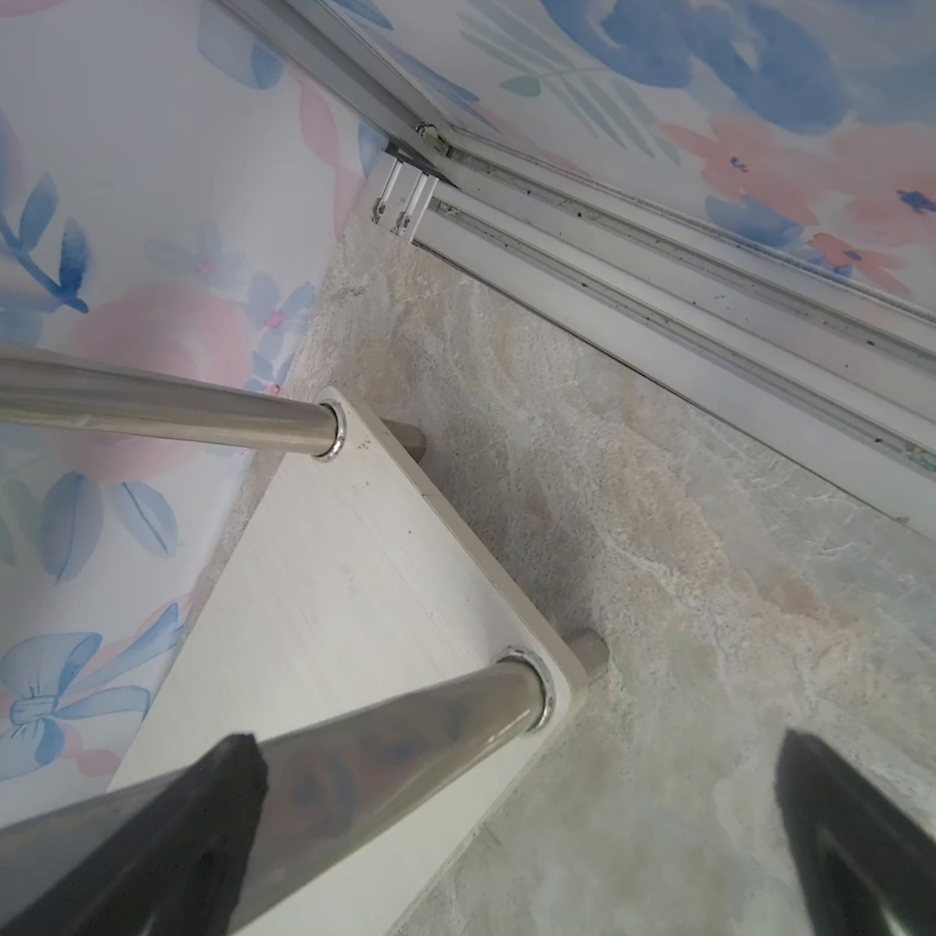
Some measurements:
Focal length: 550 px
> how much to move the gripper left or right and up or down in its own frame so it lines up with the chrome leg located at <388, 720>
3.6 cm left, then 5.0 cm down.
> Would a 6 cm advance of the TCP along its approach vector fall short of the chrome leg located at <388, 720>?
No.
